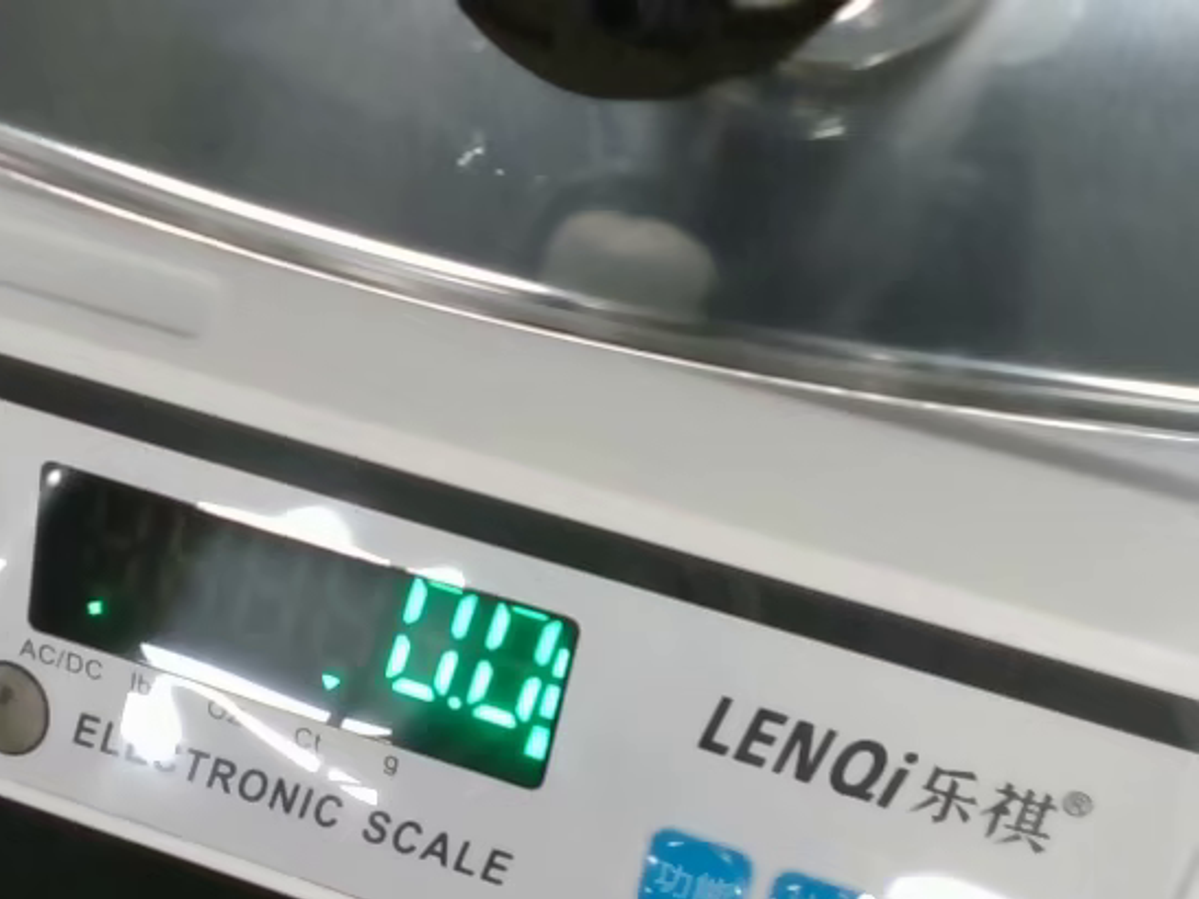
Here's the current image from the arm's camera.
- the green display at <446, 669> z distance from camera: 7.0 inches.
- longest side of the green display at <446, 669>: 3.0 inches.
